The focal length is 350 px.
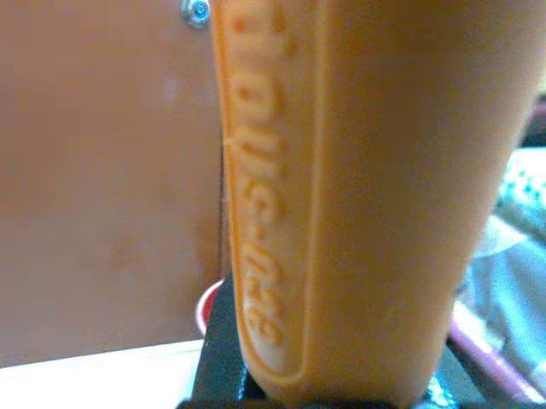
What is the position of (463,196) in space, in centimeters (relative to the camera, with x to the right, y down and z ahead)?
(2.6, -0.1, 4.9)

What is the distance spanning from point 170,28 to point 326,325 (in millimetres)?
673

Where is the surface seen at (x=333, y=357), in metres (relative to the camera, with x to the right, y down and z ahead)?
(0.010, 0.027, 0.062)

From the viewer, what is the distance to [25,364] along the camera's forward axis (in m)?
0.866

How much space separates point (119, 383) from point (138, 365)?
0.058 meters

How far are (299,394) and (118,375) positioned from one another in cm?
98.1

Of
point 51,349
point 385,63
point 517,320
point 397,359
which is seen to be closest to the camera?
point 385,63

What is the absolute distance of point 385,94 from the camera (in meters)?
0.042

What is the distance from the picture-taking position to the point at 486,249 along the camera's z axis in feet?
2.214

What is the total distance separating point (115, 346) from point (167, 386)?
0.185 metres

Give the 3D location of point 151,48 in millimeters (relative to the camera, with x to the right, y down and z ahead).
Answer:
(-225, -280, 617)

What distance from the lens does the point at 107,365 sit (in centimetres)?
88.9

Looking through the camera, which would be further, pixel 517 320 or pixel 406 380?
pixel 517 320

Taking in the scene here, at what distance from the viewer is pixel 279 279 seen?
60mm

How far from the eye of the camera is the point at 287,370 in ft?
0.217

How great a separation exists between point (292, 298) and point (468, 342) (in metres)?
0.769

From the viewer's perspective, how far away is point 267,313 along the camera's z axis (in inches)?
2.54

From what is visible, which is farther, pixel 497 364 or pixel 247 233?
pixel 497 364

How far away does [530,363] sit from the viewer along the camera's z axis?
1.916 ft

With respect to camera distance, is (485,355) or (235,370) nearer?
(235,370)

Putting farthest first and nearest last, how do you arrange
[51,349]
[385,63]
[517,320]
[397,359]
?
[51,349] > [517,320] > [397,359] > [385,63]

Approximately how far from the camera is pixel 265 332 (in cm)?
6.7
